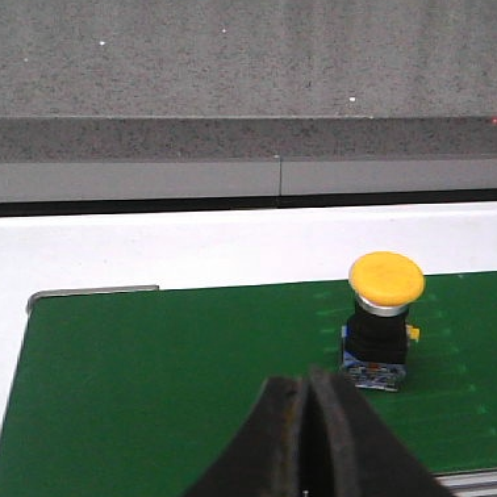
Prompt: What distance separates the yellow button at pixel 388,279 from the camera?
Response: Estimated at 327 millimeters.

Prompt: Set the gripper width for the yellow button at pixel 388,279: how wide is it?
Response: Close to 37 millimeters.

